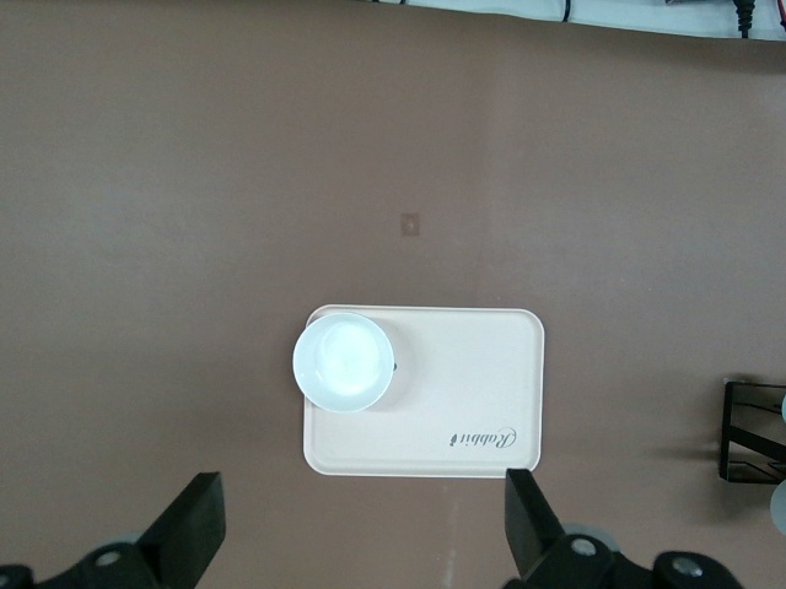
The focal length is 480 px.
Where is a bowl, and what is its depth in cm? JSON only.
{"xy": [344, 361], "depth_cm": 59.9}
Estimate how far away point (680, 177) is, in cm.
61.7
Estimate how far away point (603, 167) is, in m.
0.61
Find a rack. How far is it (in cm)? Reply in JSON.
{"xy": [747, 431], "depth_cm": 58.8}
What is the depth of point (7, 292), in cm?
60.9
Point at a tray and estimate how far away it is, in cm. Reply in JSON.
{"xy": [473, 405], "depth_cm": 61.8}
